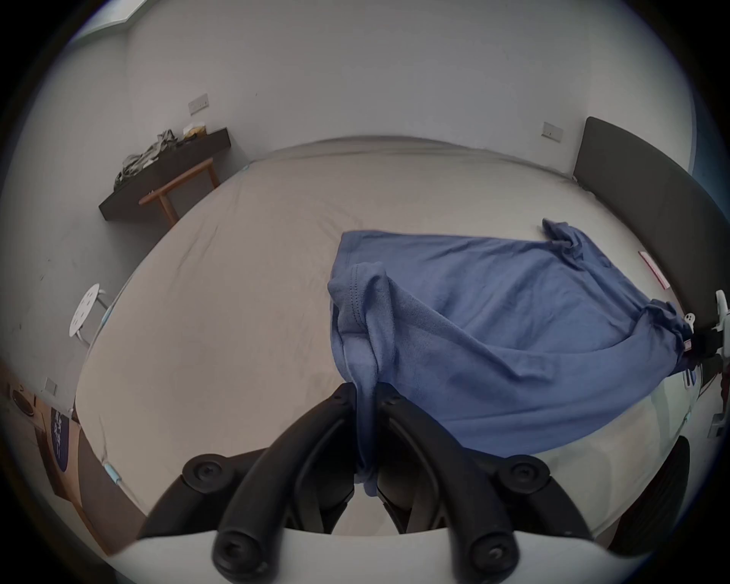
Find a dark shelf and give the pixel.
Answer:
(166, 173)

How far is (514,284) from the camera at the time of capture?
0.24m

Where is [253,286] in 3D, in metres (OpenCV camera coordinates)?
(-0.173, -0.010, 0.304)

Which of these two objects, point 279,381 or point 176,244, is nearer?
point 279,381

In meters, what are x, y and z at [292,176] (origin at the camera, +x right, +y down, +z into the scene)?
(-0.241, -0.386, 0.626)

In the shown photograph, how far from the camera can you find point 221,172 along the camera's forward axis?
1.14 metres

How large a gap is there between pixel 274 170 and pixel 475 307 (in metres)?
0.86

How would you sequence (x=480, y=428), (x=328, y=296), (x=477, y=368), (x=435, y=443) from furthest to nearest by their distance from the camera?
(x=328, y=296) > (x=477, y=368) > (x=480, y=428) > (x=435, y=443)

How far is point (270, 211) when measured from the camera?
46.5 centimetres

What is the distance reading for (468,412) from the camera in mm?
156

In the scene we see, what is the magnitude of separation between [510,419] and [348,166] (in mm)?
767

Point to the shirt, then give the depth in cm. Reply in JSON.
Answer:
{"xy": [495, 324], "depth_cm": 21.0}

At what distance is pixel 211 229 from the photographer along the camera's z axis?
44.5 cm

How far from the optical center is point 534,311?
0.735 ft

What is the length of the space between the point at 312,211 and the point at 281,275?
20.1 cm

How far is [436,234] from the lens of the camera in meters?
0.37

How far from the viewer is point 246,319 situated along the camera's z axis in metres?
0.26

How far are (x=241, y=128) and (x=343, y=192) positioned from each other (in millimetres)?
1108

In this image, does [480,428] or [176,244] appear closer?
[480,428]
